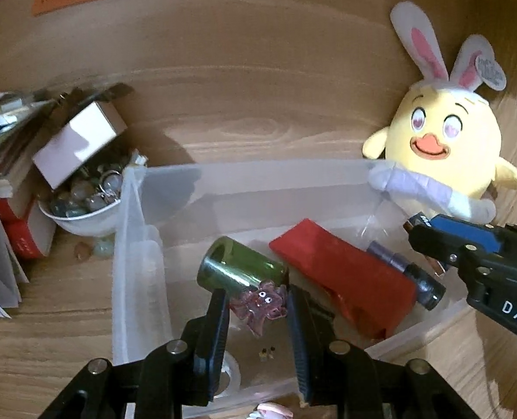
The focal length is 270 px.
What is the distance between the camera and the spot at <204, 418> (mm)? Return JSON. {"result_mm": 125}
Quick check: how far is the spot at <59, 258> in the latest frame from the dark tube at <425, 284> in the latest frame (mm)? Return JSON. {"result_mm": 332}
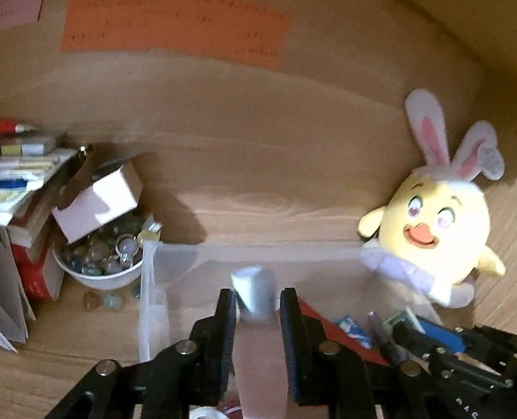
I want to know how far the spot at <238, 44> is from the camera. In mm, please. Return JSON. {"result_mm": 208}
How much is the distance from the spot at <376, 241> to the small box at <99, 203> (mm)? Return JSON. {"result_mm": 344}
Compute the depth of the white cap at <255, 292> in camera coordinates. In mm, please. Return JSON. {"result_mm": 130}
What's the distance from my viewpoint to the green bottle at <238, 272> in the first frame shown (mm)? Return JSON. {"result_mm": 164}
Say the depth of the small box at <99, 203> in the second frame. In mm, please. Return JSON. {"result_mm": 184}
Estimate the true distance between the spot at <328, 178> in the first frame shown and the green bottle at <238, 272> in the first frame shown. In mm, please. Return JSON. {"result_mm": 125}
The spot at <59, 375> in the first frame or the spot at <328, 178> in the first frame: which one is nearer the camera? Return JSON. {"result": "spot at <59, 375> in the first frame"}
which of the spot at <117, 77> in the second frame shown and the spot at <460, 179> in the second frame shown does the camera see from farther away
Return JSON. {"result": "spot at <460, 179> in the second frame shown"}
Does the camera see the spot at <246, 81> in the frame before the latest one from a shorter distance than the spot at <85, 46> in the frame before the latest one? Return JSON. {"result": false}
